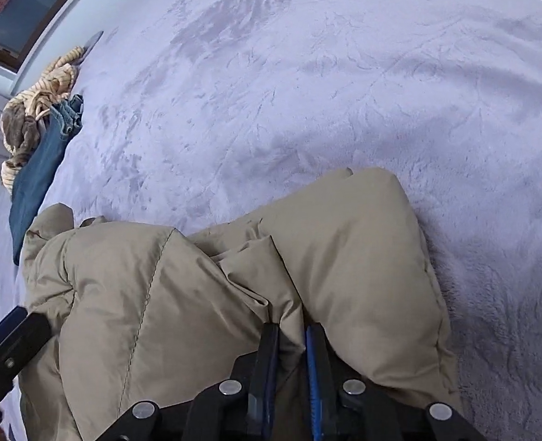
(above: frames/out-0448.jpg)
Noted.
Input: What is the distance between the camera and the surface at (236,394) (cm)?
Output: Approx. 6.8 cm.
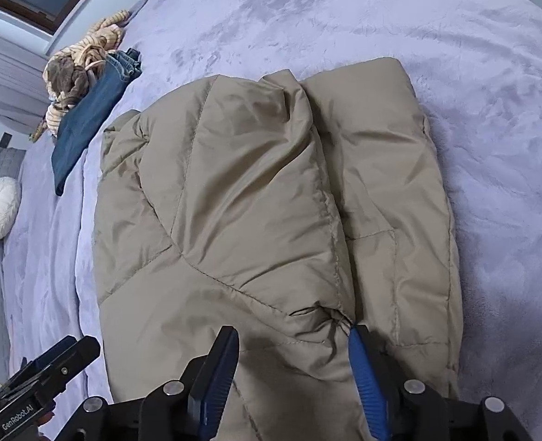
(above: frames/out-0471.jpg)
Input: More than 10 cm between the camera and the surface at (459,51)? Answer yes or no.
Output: Yes.
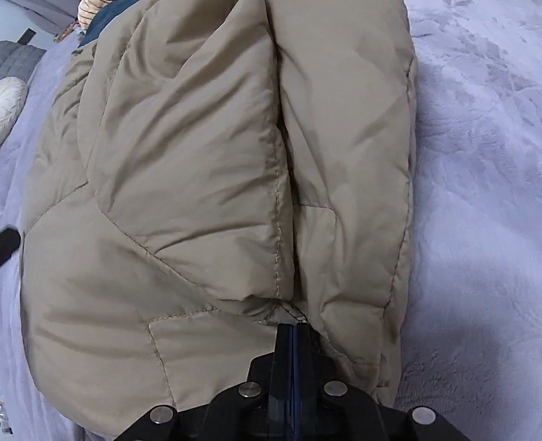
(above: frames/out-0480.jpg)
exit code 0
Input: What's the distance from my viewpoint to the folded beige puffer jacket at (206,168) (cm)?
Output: Approx. 11.4 cm.
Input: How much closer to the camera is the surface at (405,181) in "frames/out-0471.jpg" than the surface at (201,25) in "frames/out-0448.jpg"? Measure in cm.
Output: 20.0 cm.
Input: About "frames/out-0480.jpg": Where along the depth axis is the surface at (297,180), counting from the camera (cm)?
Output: Approx. 11.5 cm.
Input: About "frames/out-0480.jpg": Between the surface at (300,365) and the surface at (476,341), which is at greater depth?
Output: The surface at (476,341).
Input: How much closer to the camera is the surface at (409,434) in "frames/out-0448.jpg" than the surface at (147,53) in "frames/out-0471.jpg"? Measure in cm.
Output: 57.6 cm.
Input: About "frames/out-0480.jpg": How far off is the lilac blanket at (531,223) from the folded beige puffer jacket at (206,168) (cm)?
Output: Approx. 15.3 cm.
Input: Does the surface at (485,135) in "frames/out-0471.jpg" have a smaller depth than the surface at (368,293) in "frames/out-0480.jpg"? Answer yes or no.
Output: No.
